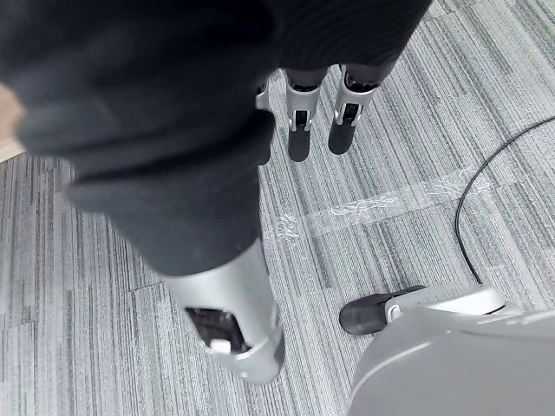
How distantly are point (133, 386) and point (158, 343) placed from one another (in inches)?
4.31

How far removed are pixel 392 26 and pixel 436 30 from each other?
80.5cm

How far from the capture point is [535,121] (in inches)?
21.91

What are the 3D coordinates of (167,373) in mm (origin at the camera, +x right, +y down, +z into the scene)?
(-239, 365, 612)

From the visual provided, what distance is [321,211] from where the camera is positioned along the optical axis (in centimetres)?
61.1

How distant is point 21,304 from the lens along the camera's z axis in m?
0.704

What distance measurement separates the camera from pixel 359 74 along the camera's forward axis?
12.3cm

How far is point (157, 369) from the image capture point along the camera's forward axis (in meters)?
0.618

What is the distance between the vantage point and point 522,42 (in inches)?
23.67

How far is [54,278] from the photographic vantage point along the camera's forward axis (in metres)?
0.704

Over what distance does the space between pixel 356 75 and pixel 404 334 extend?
135 mm

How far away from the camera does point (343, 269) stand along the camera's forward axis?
573 millimetres

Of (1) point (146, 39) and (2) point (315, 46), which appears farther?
(2) point (315, 46)

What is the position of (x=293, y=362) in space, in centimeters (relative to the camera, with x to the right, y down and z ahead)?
(5.0, 30.8, 55.8)

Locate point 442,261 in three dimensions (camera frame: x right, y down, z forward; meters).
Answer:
(0.352, 0.088, 0.533)

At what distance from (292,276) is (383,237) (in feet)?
0.714

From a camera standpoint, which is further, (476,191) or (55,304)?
(55,304)

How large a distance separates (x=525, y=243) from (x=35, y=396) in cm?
117.4

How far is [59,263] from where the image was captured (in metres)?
0.710

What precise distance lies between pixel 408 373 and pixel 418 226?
516 mm

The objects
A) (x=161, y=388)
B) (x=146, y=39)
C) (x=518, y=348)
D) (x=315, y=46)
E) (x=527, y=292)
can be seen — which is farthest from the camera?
(x=161, y=388)

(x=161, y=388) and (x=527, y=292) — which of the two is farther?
(x=161, y=388)

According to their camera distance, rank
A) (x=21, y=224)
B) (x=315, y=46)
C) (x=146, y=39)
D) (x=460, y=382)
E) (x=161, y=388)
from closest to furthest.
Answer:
(x=146, y=39) → (x=315, y=46) → (x=460, y=382) → (x=161, y=388) → (x=21, y=224)
